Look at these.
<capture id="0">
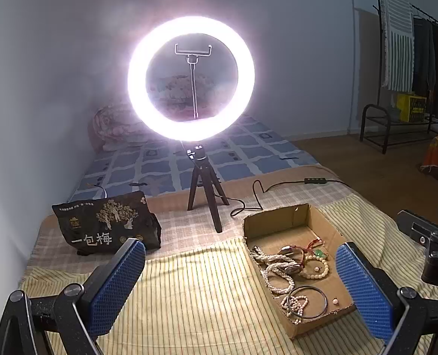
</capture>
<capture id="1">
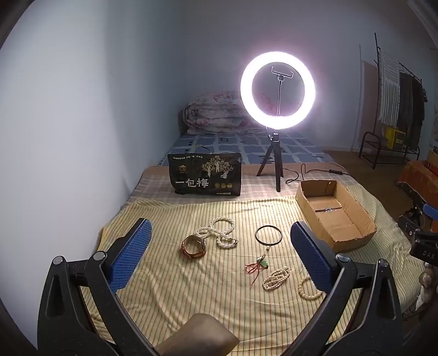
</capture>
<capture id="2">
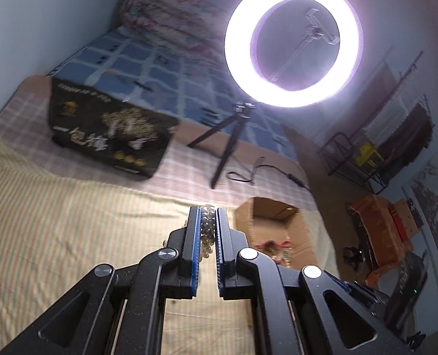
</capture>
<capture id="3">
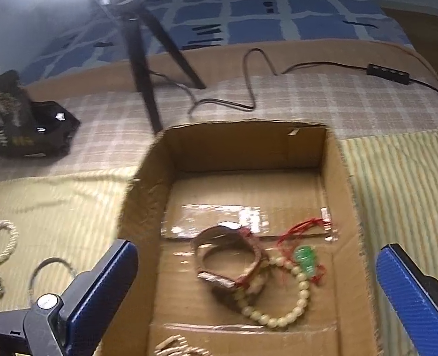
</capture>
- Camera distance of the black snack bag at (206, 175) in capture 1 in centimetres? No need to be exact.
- Depth: 54 cm.
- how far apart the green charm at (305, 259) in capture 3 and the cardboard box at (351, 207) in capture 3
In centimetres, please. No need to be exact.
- roughly 6 cm
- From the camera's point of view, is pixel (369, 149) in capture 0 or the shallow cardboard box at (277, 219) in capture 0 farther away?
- Pixel (369, 149) in capture 0, it's more distant.
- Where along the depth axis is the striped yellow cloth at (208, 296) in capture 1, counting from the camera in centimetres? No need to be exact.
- Approximately 26 cm.
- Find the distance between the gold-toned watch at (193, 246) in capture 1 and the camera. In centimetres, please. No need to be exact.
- Maybe 38 cm.
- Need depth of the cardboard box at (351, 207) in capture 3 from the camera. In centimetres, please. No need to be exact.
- 20 cm from the camera.
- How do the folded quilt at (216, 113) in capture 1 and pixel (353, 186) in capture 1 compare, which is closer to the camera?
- Going with pixel (353, 186) in capture 1.
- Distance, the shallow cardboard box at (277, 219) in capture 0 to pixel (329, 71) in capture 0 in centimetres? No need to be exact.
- 187 cm
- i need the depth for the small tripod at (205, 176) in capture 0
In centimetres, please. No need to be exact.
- Estimated at 53 cm.
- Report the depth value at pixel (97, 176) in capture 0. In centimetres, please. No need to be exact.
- 93 cm, roughly.
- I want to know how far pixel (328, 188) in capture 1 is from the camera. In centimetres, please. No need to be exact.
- 50 cm or so.
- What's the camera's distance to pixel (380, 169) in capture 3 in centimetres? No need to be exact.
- It's about 27 cm away.
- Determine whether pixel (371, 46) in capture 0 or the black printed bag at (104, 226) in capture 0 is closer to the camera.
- That's the black printed bag at (104, 226) in capture 0.
